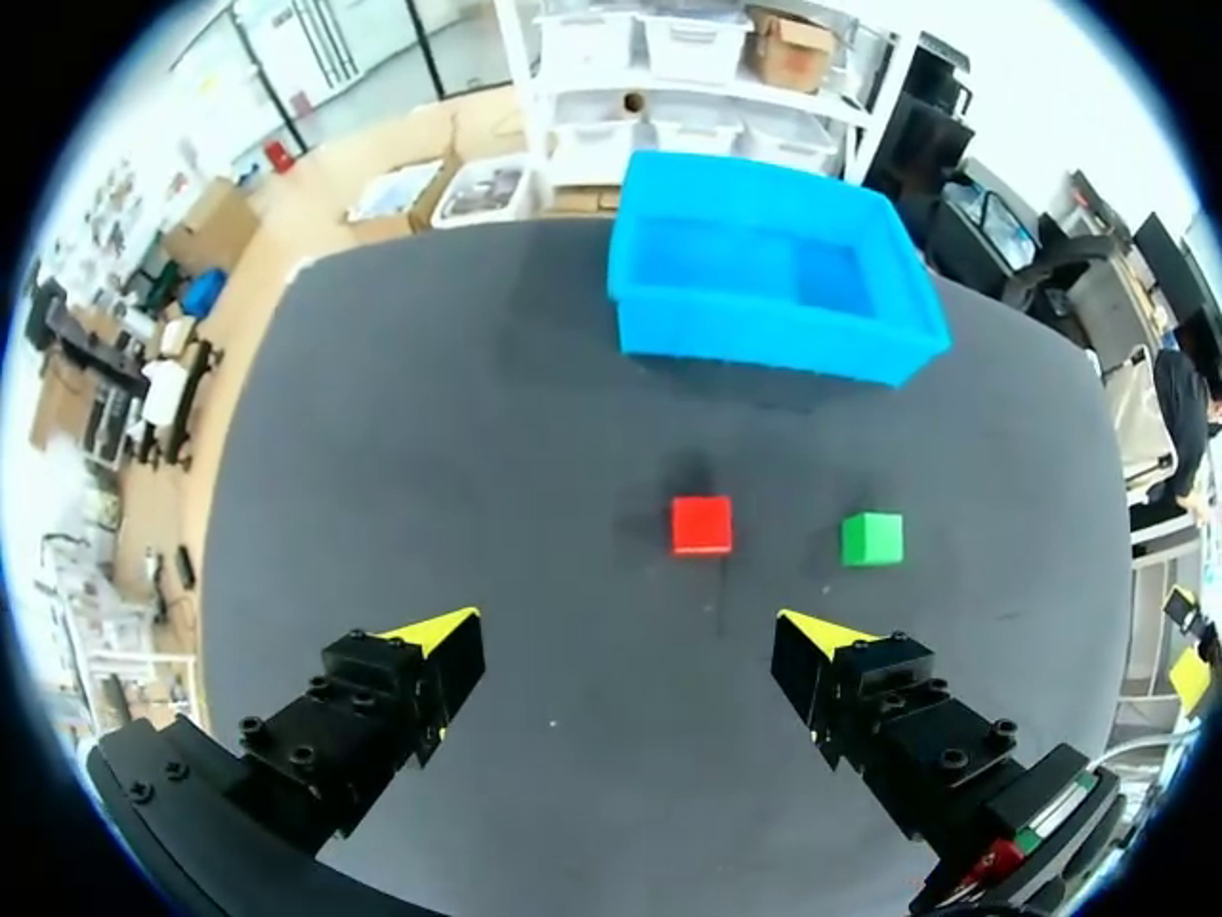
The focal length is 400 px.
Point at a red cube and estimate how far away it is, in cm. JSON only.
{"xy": [699, 524], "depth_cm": 21.1}
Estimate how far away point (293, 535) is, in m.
0.23
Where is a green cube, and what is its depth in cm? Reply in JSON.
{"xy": [873, 539], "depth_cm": 20.6}
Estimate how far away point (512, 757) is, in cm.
20.0
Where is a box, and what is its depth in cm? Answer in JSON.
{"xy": [776, 266], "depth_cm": 29.5}
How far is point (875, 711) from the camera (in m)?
0.04
